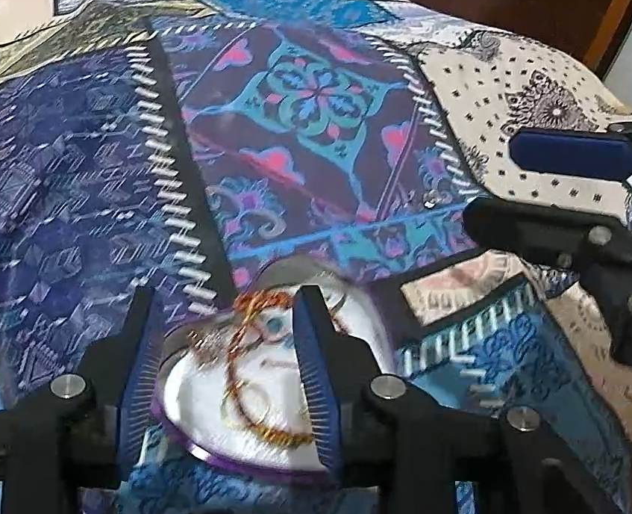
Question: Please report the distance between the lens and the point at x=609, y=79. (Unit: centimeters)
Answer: 108.1 cm.

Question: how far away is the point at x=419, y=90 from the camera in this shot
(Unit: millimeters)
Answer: 338 mm.

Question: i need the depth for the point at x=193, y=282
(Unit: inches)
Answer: 8.6 in.

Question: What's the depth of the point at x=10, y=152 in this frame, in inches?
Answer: 8.8 in.

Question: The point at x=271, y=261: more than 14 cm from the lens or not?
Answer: Yes.

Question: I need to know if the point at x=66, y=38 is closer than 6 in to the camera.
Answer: No.

